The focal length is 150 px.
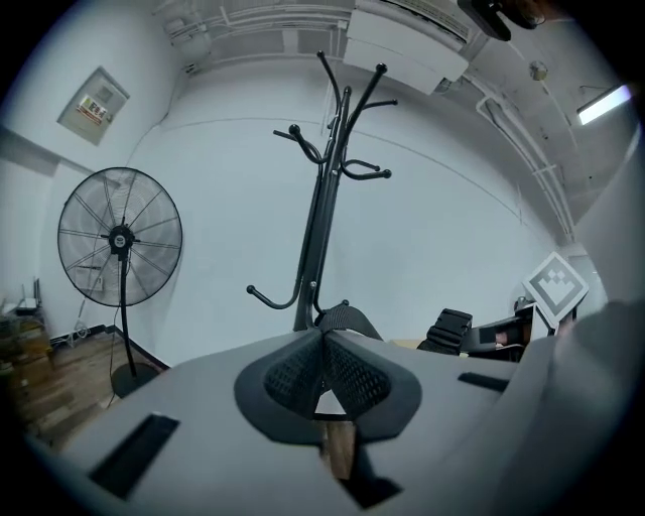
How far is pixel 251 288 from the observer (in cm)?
33.3

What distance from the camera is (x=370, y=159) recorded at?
40.50 inches

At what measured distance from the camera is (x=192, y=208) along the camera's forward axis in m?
0.849

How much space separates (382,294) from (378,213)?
1.819ft

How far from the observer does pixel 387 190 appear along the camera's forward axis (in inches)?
40.23

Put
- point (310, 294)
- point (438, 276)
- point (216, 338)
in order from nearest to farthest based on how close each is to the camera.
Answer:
point (310, 294) < point (216, 338) < point (438, 276)

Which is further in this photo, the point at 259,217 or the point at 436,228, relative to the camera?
the point at 436,228

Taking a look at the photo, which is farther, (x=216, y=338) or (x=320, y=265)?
(x=216, y=338)

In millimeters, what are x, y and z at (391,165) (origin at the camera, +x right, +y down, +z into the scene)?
(531, -727, 1049)

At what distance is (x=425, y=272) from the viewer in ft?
3.323

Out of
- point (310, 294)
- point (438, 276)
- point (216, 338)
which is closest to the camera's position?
point (310, 294)

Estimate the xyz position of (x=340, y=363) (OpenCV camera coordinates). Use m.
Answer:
(0.010, 0.067, 0.084)

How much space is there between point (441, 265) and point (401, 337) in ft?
2.098

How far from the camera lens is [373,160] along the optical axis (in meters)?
1.031

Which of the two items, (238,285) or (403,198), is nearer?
(238,285)

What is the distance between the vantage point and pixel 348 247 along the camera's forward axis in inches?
37.38

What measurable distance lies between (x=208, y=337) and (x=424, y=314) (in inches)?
60.43

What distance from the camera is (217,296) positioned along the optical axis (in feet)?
2.694

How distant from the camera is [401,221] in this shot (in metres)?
1.016

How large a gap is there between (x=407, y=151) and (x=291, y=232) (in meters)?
1.223

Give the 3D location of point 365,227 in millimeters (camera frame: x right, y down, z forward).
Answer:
(269, -197, 975)

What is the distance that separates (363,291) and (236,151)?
53.53 inches

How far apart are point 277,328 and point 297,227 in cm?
62.3
